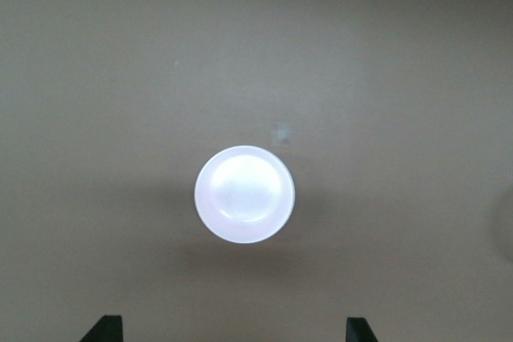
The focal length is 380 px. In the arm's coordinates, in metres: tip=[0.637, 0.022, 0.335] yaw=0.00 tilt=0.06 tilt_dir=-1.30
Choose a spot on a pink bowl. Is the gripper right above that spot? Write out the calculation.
Pink bowl: pixel (242, 195)
Where the gripper would land: (248, 192)
Gap right in the image ≈ -0.008 m
Gap up in the image ≈ -0.005 m
Image right, in the arm's axes = (cos(yaw), sin(yaw)) = (cos(0.00), sin(0.00)) = (1.000, 0.000)
Image up, in the arm's axes = (-sin(yaw), cos(yaw)) = (0.000, 1.000)
Move = gap right * image right + gap up * image up = -0.008 * (1.000, 0.000) + (-0.005) * (0.000, 1.000) = (-0.008, -0.005) m
Goal = tip + move = (0.637, 0.022) + (-0.008, -0.005) = (0.629, 0.017) m
Distance to move = sqrt((-0.008)^2 + (-0.005)^2) = 0.009 m
Lined up (within 0.02 m)? 0.009 < 0.02, so yes
